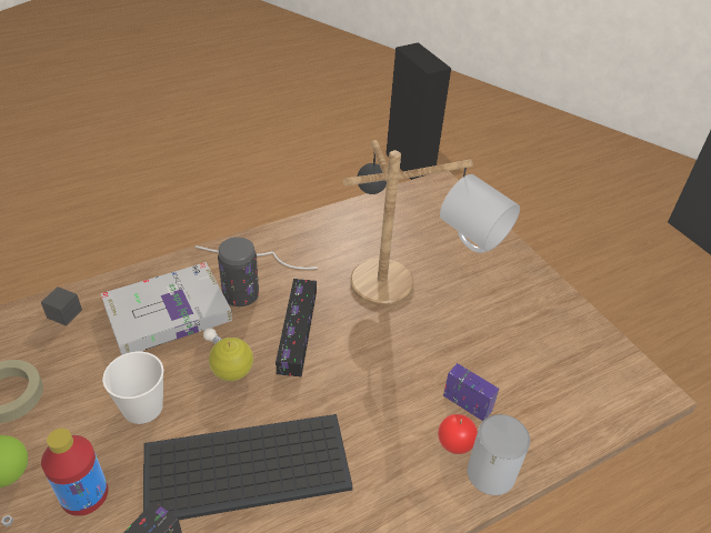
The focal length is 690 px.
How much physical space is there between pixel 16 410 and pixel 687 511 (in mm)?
1666

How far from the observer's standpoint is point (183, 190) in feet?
8.99

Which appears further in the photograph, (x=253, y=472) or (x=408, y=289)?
(x=408, y=289)

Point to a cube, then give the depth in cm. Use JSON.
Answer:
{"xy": [61, 305], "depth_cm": 120.8}

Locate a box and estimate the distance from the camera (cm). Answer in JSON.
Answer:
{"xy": [470, 392], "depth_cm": 110.5}

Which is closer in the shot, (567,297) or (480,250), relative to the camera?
(480,250)

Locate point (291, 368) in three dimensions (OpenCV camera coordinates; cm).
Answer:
(-10.8, 17.1, 115.8)

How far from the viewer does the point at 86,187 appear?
8.945 feet

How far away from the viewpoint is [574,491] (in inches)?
73.41

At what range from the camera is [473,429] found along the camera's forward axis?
1.06 meters

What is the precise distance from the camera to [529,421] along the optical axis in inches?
44.48

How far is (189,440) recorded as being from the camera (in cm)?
105.6

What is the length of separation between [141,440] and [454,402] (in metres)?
0.51

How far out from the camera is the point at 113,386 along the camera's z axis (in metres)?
1.08

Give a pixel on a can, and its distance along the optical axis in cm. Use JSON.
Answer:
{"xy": [498, 454], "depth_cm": 95.8}

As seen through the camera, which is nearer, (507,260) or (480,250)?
(480,250)

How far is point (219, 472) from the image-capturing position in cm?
101.9

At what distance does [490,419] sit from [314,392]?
0.31 meters

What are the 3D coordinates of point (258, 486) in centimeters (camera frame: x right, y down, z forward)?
(-14.2, 32.3, 100.5)

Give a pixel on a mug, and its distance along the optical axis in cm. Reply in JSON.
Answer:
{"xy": [479, 213], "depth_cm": 109.9}

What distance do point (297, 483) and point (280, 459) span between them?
1.90 inches
